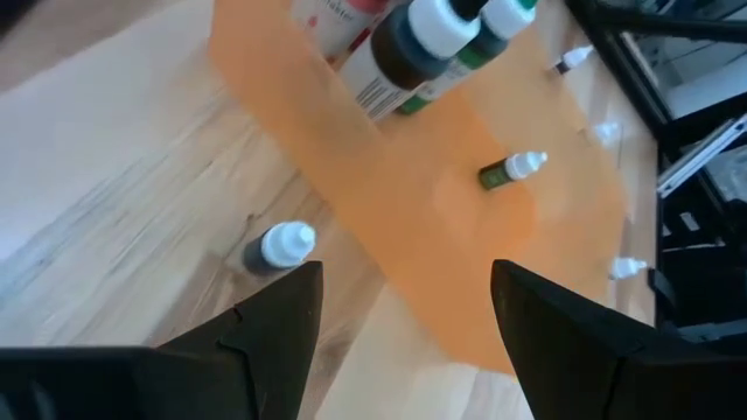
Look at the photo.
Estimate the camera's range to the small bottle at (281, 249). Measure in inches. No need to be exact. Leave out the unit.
6
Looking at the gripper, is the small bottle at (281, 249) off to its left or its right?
left
